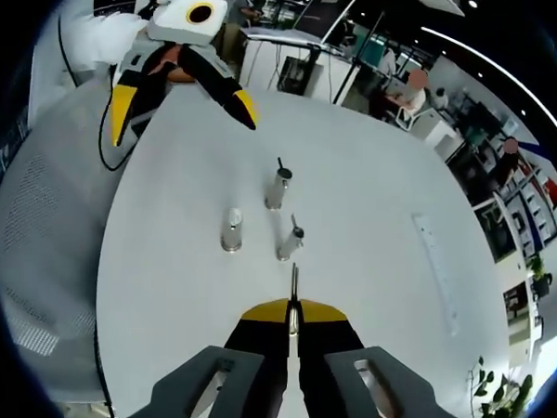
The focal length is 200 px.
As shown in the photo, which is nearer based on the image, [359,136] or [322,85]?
[359,136]

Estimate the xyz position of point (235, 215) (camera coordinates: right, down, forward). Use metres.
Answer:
(-0.041, 0.006, 0.186)

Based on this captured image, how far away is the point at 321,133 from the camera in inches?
17.38

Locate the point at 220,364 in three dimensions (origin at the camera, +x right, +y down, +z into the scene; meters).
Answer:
(-0.020, 0.052, 0.049)

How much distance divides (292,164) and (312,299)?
228mm

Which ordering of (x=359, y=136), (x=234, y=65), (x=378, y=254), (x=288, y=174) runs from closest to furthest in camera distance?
(x=288, y=174), (x=378, y=254), (x=359, y=136), (x=234, y=65)

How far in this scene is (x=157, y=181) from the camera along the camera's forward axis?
0.836 ft

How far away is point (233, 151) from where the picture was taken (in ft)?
1.074

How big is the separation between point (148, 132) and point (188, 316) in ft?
1.114

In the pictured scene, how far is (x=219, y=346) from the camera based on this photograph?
6.46 inches

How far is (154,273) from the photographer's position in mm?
187

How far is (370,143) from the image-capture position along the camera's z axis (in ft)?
1.629

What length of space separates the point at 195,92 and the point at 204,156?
0.274 metres

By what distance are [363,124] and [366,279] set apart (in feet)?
1.702

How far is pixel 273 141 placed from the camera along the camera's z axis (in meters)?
0.372

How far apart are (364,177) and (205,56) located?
36.7cm

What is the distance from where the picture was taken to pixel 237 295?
0.203m

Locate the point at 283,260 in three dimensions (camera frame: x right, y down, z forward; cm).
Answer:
(0.6, 6.4, 24.1)

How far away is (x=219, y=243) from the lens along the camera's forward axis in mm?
232

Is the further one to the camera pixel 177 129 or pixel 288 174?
pixel 177 129

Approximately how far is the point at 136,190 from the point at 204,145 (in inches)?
5.63

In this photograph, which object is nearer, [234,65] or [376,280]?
[376,280]

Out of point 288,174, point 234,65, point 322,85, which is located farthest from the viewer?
point 234,65
